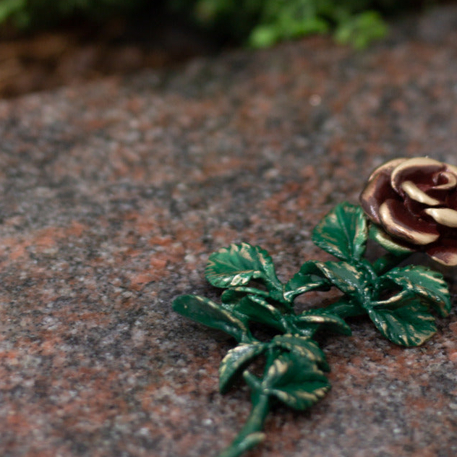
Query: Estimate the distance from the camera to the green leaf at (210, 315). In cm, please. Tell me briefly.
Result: Roughly 33.3 centimeters.
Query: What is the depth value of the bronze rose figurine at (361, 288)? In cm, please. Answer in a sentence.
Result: The camera is 34.4 centimeters from the bronze rose figurine at (361, 288).
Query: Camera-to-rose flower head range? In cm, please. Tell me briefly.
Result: That's 34.7 centimeters.
